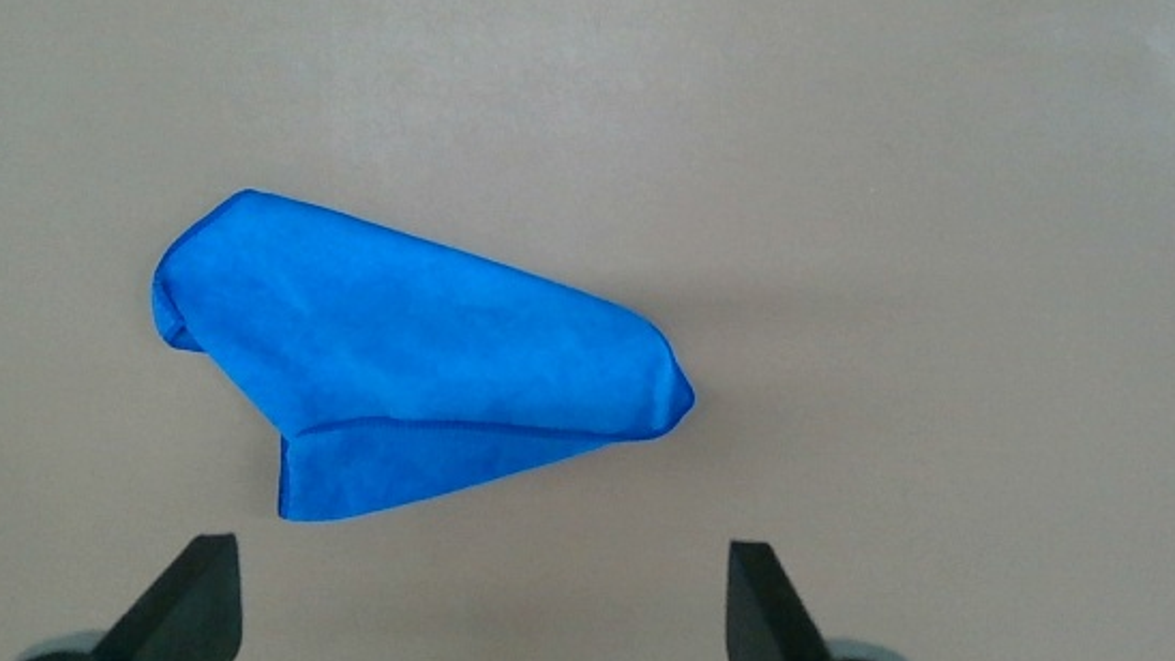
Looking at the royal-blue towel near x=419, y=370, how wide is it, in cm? about 18.7 cm
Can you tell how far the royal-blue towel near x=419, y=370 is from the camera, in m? about 0.559 m
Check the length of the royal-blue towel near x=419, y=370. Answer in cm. about 30.0 cm
